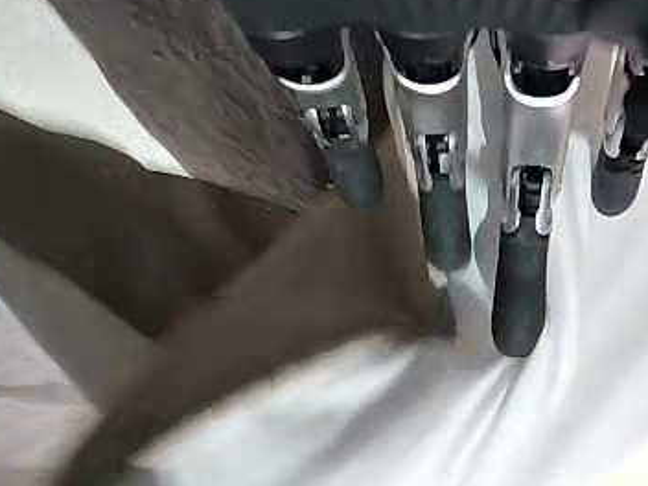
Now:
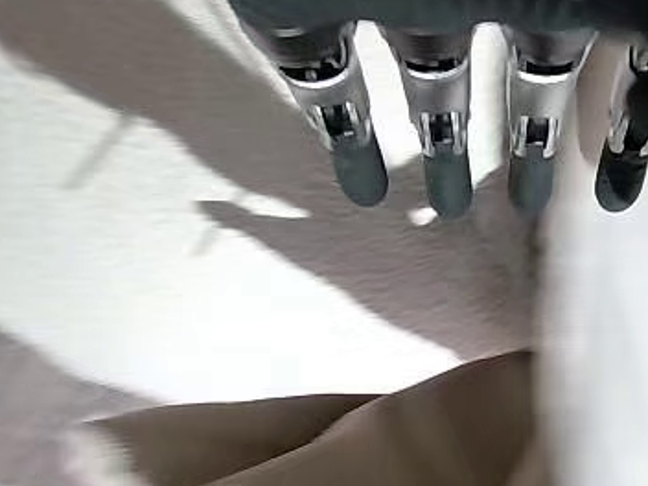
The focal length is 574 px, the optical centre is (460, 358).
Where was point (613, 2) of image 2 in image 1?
on the gripper
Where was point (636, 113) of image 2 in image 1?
on the gripper
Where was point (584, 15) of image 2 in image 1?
on the gripper
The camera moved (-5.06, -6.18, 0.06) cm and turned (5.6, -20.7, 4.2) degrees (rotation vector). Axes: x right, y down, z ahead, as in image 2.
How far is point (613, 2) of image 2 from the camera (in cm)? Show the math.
Match in image 1: it moves with the camera, so can't triangulate
Depth ~ 6.1 cm
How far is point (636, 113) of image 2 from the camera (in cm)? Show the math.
Match in image 1: it moves with the camera, so can't triangulate
Depth ~ 7.0 cm
